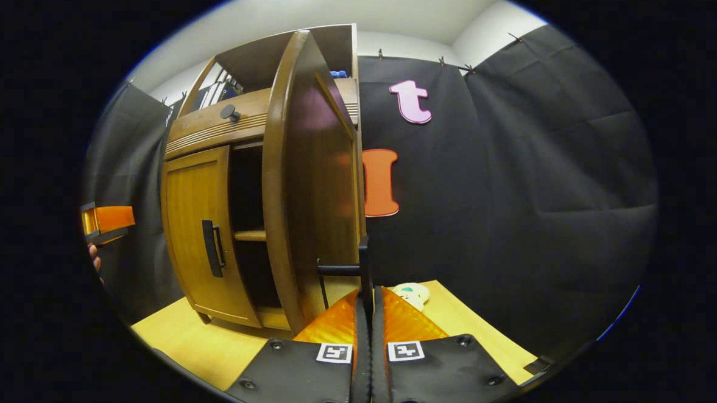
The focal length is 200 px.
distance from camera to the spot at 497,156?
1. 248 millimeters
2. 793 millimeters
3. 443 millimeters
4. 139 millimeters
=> 2
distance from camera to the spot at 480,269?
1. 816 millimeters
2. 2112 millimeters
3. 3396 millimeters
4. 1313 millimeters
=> 1
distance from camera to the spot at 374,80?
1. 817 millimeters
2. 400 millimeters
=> 1
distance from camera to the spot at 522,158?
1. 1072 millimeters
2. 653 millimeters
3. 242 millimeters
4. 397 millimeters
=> 2
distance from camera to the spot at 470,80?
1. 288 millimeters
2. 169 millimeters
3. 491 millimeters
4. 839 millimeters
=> 4
